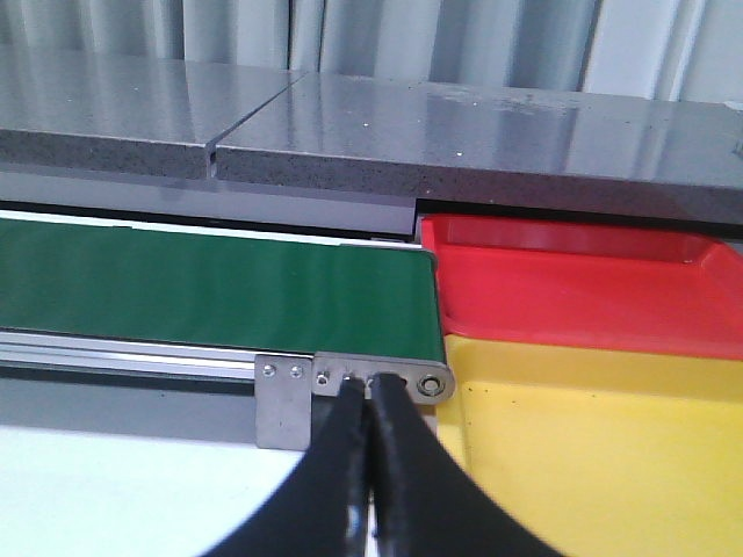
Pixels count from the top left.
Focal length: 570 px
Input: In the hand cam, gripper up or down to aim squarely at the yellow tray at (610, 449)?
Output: down
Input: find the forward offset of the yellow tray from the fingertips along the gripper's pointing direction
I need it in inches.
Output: 8.0
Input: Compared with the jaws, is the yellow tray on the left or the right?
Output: right
